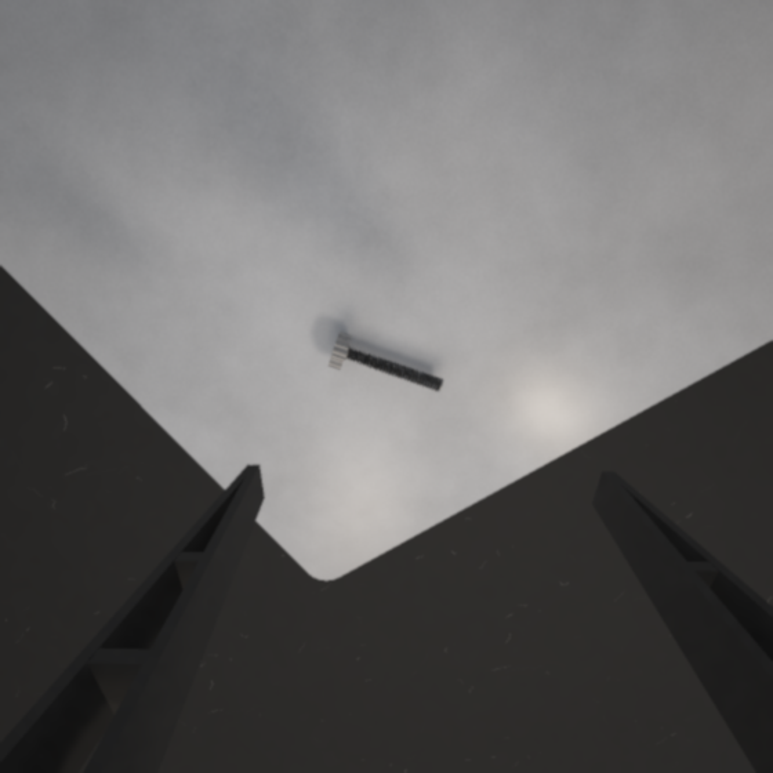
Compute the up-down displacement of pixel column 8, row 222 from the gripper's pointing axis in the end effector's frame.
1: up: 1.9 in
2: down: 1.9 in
1: up: 1.9 in
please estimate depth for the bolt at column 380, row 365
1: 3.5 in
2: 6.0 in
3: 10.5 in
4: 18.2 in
2: 6.0 in
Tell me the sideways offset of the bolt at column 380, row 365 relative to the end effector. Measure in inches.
left: 0.5 in
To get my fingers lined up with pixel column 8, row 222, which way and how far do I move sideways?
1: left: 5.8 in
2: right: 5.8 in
1: left: 5.8 in
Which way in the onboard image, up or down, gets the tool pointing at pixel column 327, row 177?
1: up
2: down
1: up
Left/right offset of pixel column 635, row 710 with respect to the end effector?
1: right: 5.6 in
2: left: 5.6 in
1: right: 5.6 in
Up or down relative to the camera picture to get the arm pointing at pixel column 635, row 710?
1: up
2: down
2: down
